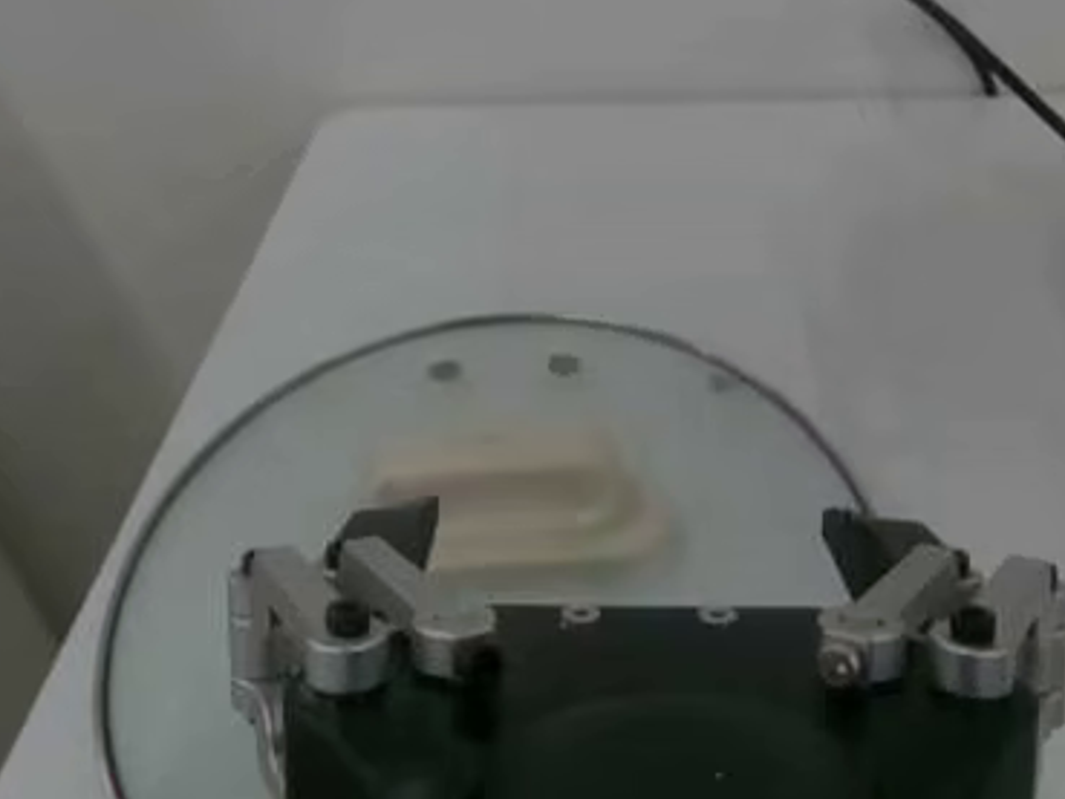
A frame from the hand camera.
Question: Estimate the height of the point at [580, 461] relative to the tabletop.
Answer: 0.053 m

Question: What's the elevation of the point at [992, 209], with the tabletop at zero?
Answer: 0.000 m

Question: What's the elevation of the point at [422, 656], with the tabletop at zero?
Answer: 0.189 m

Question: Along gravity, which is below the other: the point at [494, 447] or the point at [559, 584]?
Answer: The point at [559, 584]

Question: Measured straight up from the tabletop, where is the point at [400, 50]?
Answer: 0.037 m

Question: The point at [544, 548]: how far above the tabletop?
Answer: 0.038 m

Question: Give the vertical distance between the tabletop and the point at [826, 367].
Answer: 0.000 m

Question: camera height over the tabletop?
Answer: 0.307 m

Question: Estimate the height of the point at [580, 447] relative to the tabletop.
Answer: 0.054 m

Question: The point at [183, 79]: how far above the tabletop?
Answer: 0.022 m

